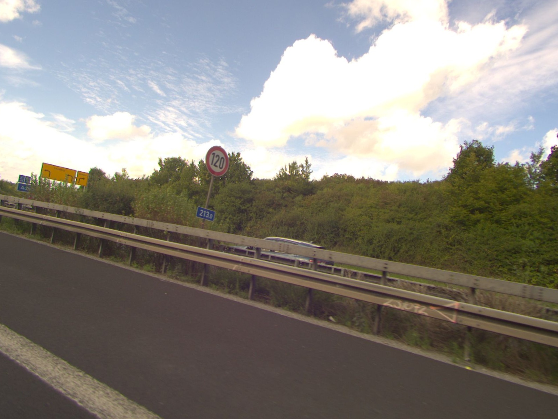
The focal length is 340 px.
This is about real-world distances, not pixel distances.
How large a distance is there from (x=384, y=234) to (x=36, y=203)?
26347 millimetres

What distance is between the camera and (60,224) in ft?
35.1

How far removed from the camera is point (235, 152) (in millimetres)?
52986

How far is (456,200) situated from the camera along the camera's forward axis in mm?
31279

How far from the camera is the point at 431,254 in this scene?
95.2 ft

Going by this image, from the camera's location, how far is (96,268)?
286 inches

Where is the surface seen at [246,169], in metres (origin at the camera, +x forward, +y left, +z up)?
(48.67, 4.67, 5.38)

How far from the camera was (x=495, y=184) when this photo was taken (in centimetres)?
2988

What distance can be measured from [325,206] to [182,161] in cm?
3624

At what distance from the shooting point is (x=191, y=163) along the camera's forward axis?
5999 cm

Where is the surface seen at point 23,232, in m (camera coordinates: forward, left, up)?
(12.38, 9.40, -0.82)

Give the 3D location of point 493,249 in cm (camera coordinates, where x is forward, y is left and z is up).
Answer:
(2710, -1663, -300)

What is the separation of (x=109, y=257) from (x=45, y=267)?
349cm

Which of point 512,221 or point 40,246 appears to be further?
point 512,221

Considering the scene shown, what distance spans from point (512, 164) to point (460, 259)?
31.1 feet

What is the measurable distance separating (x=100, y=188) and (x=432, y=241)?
2736 cm

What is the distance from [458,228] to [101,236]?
28419 millimetres

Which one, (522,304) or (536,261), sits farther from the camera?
(536,261)

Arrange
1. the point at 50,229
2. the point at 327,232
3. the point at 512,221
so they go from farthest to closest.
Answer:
1. the point at 327,232
2. the point at 512,221
3. the point at 50,229

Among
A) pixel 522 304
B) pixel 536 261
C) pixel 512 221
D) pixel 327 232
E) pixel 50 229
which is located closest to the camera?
pixel 522 304

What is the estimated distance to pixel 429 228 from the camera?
31270 millimetres

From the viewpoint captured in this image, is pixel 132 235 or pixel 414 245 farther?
pixel 414 245

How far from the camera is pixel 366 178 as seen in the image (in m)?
56.0
